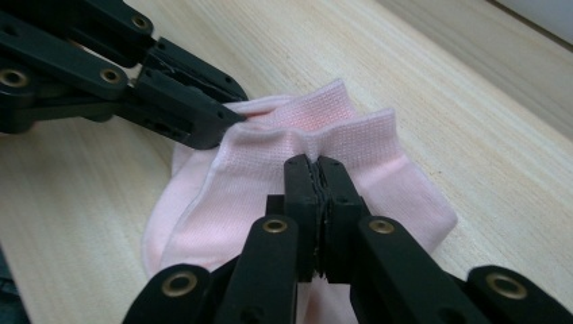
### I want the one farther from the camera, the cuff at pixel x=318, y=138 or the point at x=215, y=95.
point at x=215, y=95

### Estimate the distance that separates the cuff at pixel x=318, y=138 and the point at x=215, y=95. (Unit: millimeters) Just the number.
48

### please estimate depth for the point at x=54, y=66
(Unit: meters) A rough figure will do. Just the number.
0.08

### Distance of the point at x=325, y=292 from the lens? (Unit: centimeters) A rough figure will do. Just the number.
9

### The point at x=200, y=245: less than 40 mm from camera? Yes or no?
No

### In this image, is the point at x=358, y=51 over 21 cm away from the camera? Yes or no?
No

